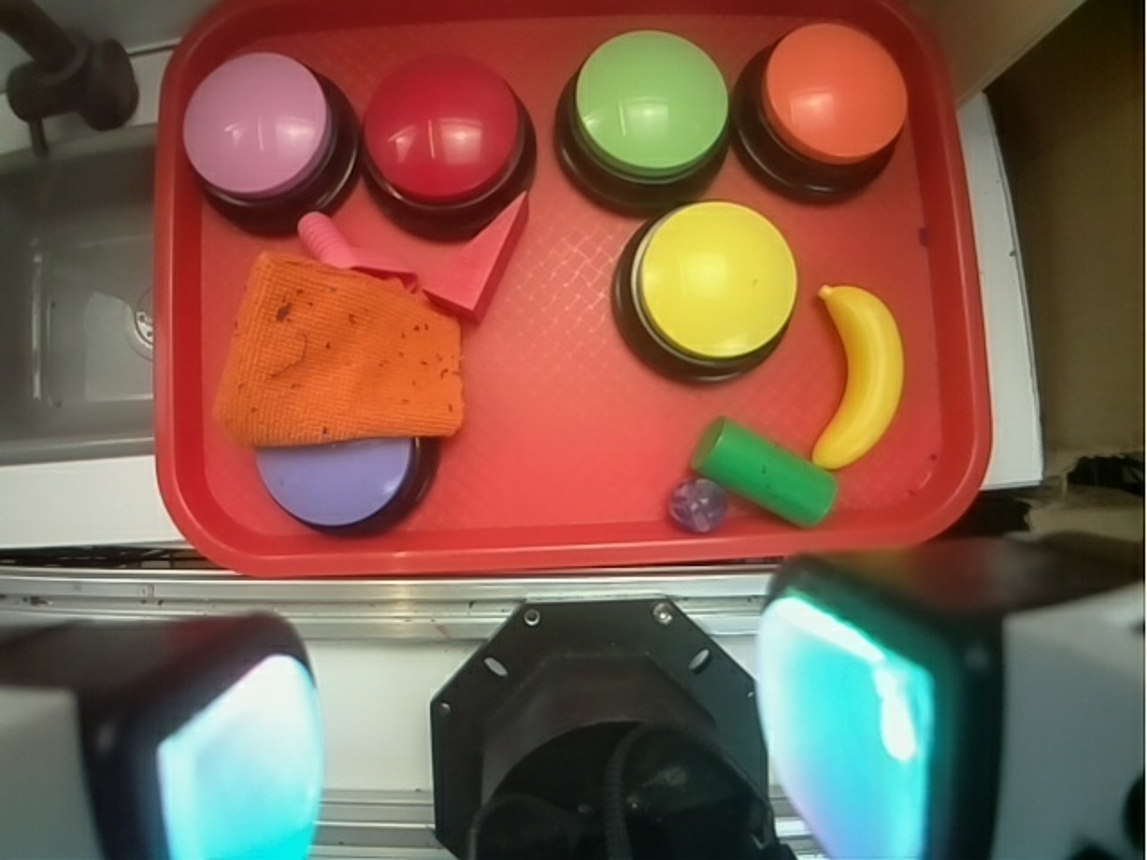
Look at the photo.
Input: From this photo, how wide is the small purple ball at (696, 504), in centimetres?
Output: 2.8
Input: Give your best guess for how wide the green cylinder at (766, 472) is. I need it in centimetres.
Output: 2.9
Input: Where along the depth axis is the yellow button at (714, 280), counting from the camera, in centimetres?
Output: 26.0
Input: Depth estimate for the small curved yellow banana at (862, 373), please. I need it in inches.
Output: 10.8
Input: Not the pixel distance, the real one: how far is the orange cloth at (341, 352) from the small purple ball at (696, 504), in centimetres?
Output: 16.9
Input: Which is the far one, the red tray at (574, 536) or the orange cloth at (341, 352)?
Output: red tray
